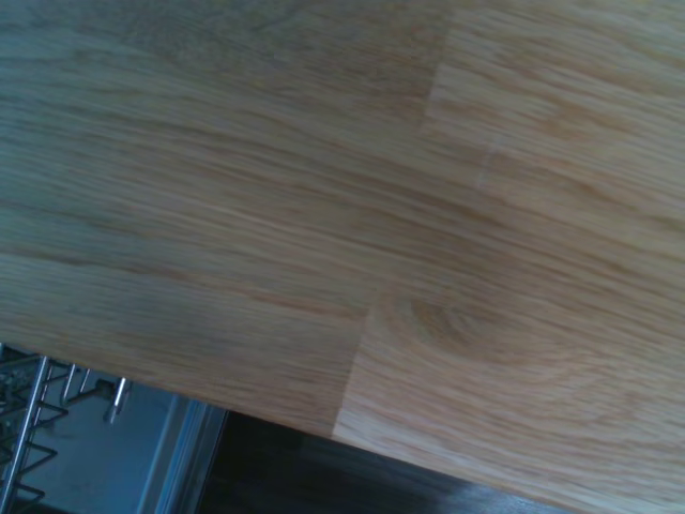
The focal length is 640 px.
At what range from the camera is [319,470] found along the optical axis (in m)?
1.068

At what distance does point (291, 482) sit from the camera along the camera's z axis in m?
1.069

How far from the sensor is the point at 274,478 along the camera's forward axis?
106.9 centimetres

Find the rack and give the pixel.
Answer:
(32, 418)
